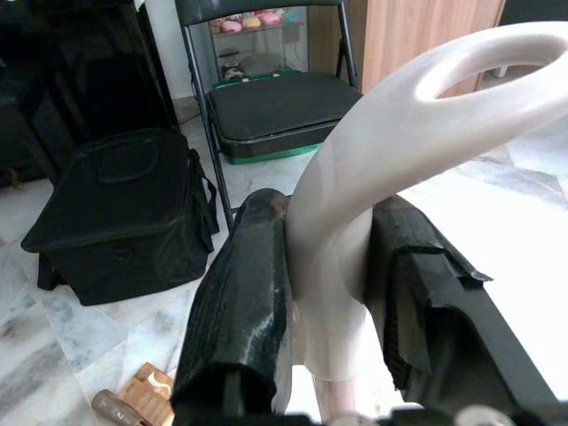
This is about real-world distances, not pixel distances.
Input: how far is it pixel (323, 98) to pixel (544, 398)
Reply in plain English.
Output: Pixel (544, 398) lies at a distance from pixel (323, 98) of about 34.1 in.
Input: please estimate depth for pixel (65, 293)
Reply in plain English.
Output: The distance between the lens and pixel (65, 293) is 38.6 in.
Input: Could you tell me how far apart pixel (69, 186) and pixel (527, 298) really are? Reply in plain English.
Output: A string stretched from pixel (69, 186) to pixel (527, 298) would measure 47.5 in.
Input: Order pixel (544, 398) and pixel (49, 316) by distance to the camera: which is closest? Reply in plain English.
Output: Out of pixel (544, 398) and pixel (49, 316), closest to the camera is pixel (544, 398).
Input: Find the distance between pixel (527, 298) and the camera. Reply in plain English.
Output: The distance between the lens and pixel (527, 298) is 34.9 in.
